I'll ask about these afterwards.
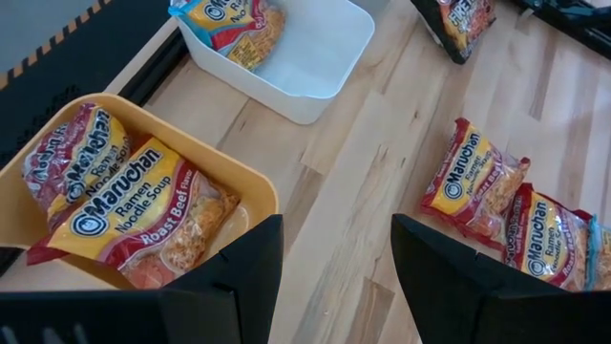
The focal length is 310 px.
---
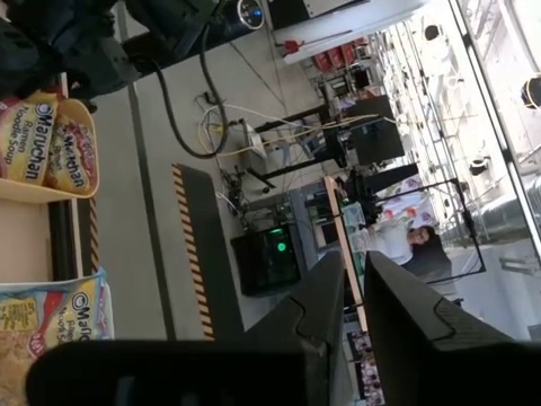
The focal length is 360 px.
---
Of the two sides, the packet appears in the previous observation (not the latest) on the right.
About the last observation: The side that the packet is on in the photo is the left.
